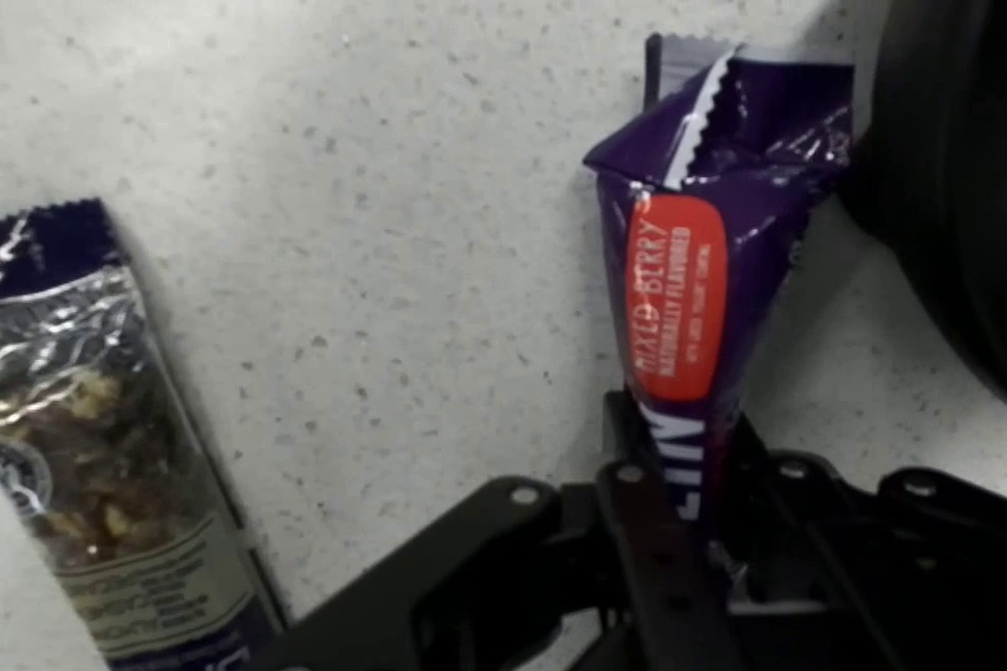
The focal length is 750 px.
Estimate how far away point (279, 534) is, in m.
0.174
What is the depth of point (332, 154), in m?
0.145
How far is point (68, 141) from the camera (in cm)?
13.7
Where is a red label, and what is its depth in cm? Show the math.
Position in the image: (675, 228)
Edges: (671, 399), (679, 195)
Size in pixels = sqrt((679 - 671)^2 + (399 - 195)^2) = 204 px
Physical size: about 3.6 cm
Depth = focal length * physical size / size in pixels = 750 * 3.6 / 204 = 13.2 cm
